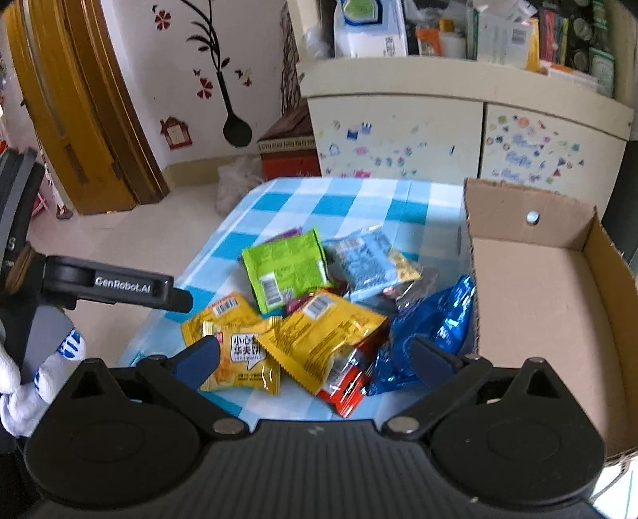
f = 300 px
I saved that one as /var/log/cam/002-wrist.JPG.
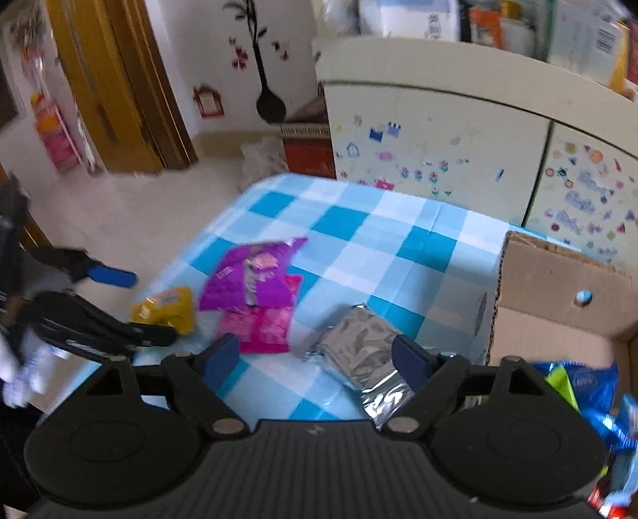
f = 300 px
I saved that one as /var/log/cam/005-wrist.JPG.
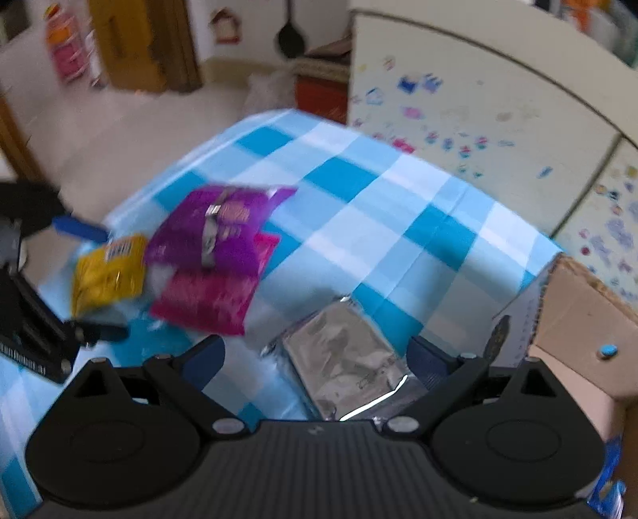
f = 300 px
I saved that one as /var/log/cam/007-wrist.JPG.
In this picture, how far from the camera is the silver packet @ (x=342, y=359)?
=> about 15.0 cm
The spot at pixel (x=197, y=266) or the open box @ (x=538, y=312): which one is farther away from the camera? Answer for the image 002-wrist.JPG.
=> the spot at pixel (x=197, y=266)
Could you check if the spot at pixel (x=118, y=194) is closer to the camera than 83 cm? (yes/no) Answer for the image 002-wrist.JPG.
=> no
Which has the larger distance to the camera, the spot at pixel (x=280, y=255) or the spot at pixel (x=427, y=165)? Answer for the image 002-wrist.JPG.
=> the spot at pixel (x=427, y=165)
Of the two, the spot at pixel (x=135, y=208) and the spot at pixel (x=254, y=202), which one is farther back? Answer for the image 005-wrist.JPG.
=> the spot at pixel (x=135, y=208)
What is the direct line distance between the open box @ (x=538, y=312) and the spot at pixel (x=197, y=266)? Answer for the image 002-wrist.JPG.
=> about 42.0 cm
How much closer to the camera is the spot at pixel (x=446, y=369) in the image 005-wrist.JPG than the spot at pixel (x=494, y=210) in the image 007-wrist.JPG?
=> 17.1 cm
